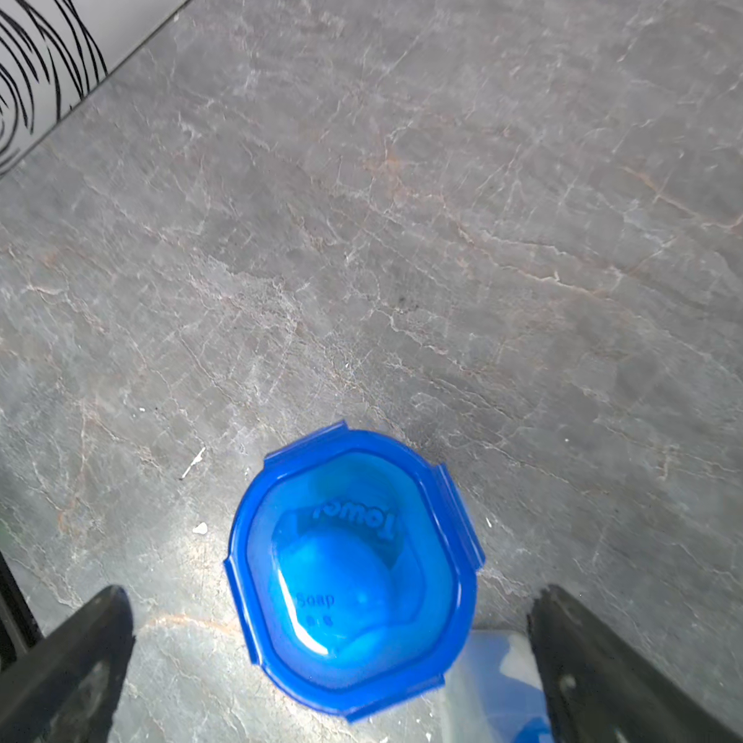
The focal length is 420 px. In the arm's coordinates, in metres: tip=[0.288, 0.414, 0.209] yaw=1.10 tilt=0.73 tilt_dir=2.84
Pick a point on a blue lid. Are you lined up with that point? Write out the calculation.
Blue lid: pixel (353, 563)
Where the gripper would land, going straight down: (358, 568)
Error right in the picture ≈ -0.002 m
Error up in the picture ≈ 0.001 m
Picture right, in the arm's axes = (cos(yaw), sin(yaw)) = (cos(1.10), sin(1.10)) = (0.454, 0.891)
Picture up, in the arm's axes = (-sin(yaw), cos(yaw)) = (-0.891, 0.454)
Move = error right × picture right + error up × picture up = -0.002 × (0.454, 0.891) + 0.001 × (-0.891, 0.454) = (-0.002, -0.001) m
Target = tip + move = (0.288, 0.414) + (-0.002, -0.001) = (0.286, 0.413) m
Length of the move = √((-0.002)² + (-0.001)²) = 0.002 m
Lined up (within 0.02 m)? 0.002 < 0.02, so yes
